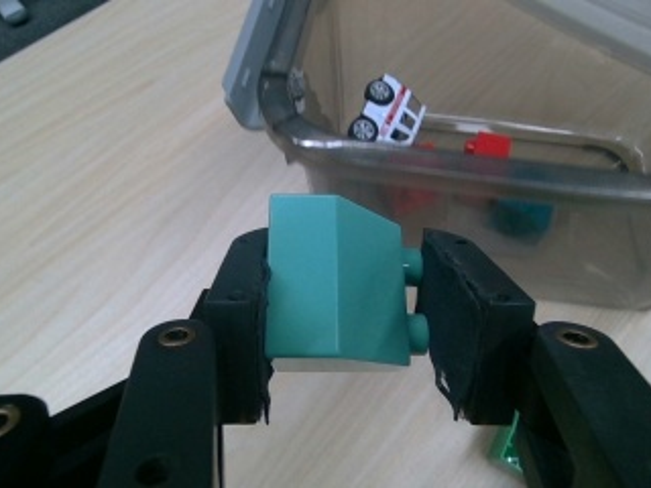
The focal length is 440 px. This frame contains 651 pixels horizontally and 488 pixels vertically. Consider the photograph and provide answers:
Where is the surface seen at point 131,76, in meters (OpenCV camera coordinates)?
(-0.154, -0.133, 0.342)

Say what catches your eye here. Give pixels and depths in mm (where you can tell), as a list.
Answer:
- red brick [489, 143]: 261 mm
- clear plastic bin [450, 171]
- teal slope brick [338, 285]: 86 mm
- white toy car [387, 106]: 260 mm

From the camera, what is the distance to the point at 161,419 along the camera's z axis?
0.05 m

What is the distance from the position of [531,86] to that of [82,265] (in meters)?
0.33

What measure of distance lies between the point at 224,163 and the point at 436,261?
9.15 inches

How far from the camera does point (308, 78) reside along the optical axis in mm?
193

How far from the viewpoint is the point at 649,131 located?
30.6cm

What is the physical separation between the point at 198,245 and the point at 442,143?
0.17 metres

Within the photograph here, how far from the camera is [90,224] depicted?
0.28 metres

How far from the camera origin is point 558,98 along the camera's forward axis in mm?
321

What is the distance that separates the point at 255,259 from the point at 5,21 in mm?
1761

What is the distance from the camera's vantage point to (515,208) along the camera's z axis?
160 millimetres

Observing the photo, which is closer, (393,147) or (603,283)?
(393,147)

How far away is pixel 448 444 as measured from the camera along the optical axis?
0.22 m

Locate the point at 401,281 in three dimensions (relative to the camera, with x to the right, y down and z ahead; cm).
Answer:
(1.7, 0.8, 10.0)

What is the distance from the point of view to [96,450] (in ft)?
0.20

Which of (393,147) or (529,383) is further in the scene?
(393,147)

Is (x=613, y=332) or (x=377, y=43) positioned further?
(x=377, y=43)
